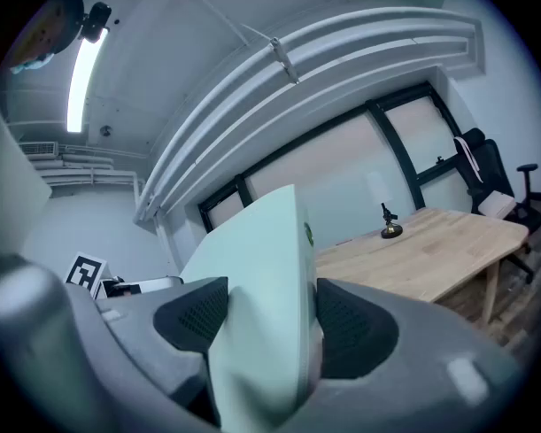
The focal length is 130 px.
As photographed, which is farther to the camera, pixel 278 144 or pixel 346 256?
pixel 278 144

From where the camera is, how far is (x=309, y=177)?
4.133 feet

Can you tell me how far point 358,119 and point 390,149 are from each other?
40.5cm

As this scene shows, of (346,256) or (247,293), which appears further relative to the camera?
(346,256)

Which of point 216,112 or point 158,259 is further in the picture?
point 158,259

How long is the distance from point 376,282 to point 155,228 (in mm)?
2861

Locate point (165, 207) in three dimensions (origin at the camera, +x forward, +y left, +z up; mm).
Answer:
(1894, 1748, 141)

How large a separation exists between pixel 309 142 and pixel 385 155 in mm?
735

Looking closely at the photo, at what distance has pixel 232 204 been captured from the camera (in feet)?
5.548

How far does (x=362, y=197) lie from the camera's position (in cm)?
106.9

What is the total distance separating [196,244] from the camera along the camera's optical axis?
67.29 inches

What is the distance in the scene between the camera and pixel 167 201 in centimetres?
173.0

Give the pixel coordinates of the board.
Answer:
(257,274)

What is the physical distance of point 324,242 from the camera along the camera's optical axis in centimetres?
127.7

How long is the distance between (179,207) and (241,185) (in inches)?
42.60

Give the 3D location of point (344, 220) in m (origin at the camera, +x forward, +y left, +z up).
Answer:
(1.167, -0.702, -0.035)

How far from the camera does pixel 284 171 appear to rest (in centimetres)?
136.1

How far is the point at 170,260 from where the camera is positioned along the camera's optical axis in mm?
1864
